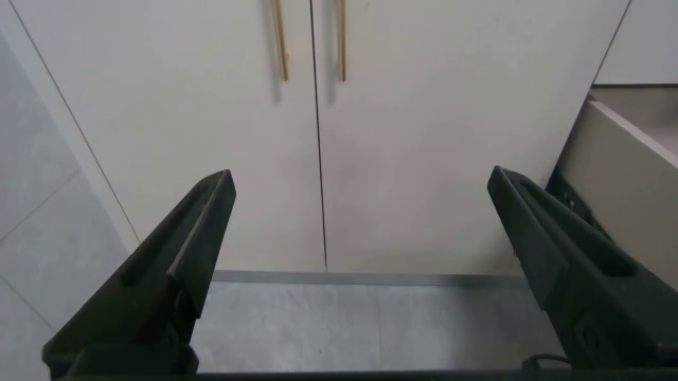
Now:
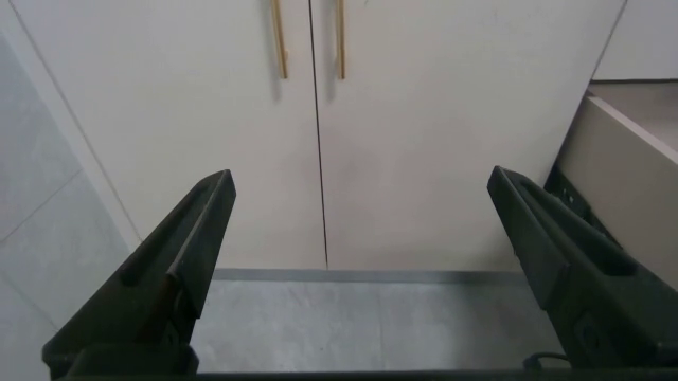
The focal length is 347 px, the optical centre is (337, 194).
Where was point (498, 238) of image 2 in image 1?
[498, 240]
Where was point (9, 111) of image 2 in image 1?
[6, 111]
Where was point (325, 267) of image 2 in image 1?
[324, 269]
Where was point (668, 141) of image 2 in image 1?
[670, 145]
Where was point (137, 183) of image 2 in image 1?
[135, 184]
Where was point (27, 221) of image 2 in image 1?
[24, 222]
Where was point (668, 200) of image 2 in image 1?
[670, 206]
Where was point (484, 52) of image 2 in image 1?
[486, 55]
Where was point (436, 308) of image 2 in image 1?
[436, 311]
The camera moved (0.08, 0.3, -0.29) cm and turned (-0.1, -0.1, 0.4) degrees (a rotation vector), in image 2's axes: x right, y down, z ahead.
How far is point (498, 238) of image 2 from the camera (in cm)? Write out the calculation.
In image 1: (498, 240)
Lens distortion: small
Corrected for the turn = (498, 240) rotated by (0.1, 0.1, -0.4) degrees = (499, 238)
Parallax in x = 499 - 498 = 1 px, too small to triangulate
Depth: about 69.8 cm
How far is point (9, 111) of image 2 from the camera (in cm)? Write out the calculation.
In image 1: (6, 111)
Lens distortion: too large to triangulate
Depth: about 47.8 cm
